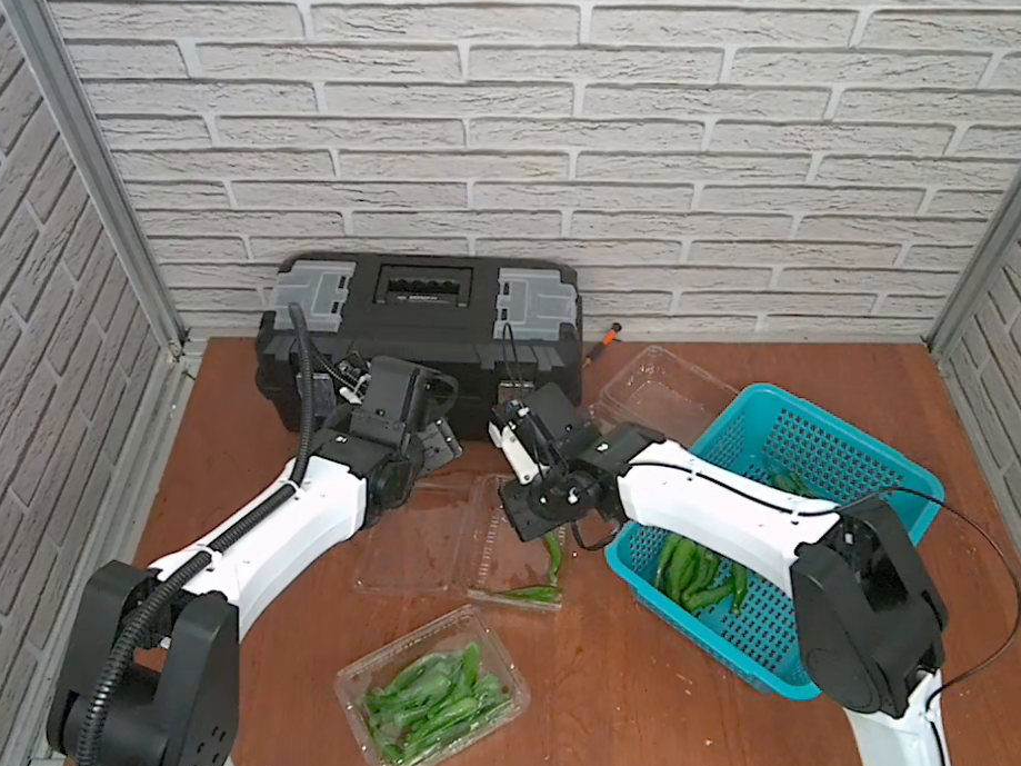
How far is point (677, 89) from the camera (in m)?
0.97
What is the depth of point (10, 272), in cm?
87.4
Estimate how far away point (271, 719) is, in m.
0.88
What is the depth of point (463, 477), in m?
1.02
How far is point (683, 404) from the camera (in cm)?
116.5
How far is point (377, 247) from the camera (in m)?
1.15
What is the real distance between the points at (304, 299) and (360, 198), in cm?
17.4
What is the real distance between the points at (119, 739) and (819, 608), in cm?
43.5
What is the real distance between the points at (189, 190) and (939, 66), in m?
0.95
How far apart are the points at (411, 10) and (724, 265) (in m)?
0.56
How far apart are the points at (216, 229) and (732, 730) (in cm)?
92.5
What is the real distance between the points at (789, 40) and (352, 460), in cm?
69.7
